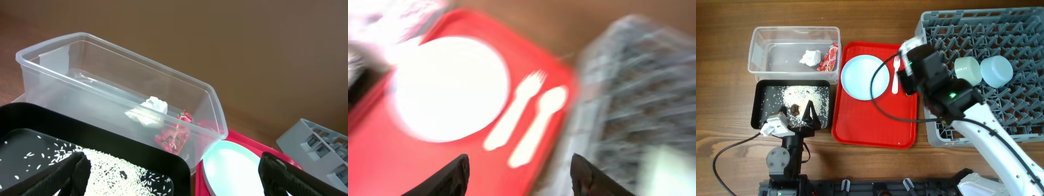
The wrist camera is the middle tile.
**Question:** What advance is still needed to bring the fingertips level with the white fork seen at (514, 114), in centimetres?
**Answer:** 21.1

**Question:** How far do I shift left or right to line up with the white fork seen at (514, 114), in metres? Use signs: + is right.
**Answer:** -0.013

